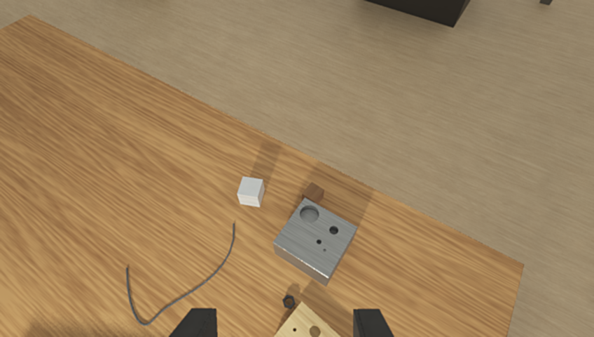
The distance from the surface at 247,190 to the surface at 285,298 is 0.173 metres.
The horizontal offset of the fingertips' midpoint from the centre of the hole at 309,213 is 0.189 metres.
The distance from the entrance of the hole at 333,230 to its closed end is 0.017 metres.
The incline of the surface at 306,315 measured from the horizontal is 0 deg.
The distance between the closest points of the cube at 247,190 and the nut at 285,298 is 0.149 metres.
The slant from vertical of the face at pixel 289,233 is 90 deg.
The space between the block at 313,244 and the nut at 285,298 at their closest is 0.037 metres.
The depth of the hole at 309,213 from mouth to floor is 0.014 metres.
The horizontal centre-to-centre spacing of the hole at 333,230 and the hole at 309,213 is 0.043 metres.
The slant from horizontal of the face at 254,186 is 0 deg.
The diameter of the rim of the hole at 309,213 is 0.029 metres.
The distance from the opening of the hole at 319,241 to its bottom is 0.011 metres.
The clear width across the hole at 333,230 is 0.013 metres.
